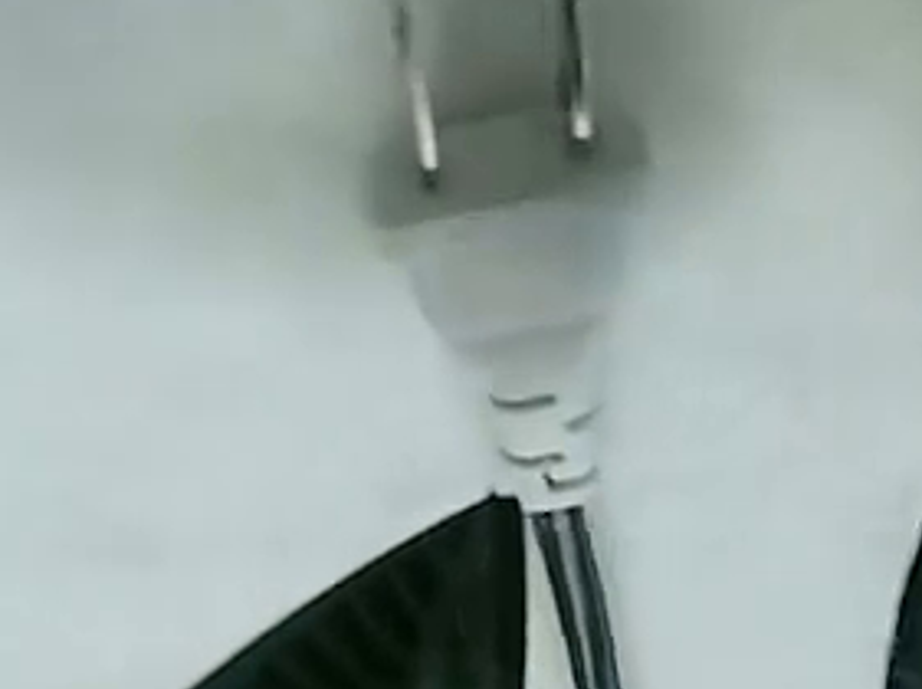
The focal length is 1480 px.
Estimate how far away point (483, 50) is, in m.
0.129
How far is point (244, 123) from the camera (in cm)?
12.7
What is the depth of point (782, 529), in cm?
15.9
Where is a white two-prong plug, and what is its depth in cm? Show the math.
Position in the image: (506, 208)
Endpoints: (382, 228), (623, 256)
Size in pixels = √((623 − 382)² + (256 − 228)²) = 243 px
Actual size ≈ 2.2 cm
Depth = focal length × actual size ÷ size in pixels = 1480 × 2.2 ÷ 243 = 13.4 cm
